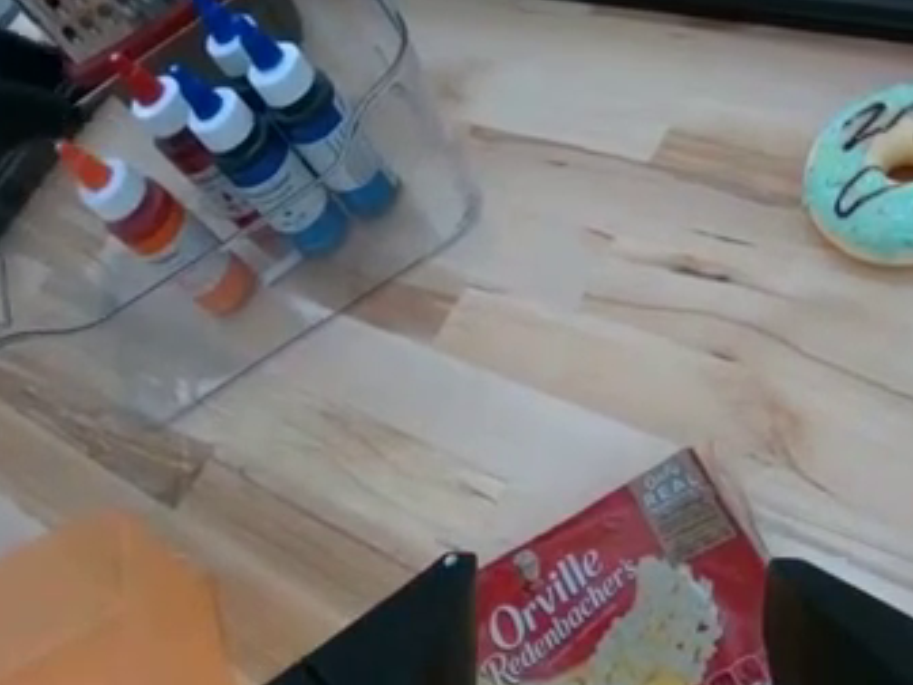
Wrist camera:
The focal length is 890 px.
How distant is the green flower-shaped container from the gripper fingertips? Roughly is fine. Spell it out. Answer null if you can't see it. null
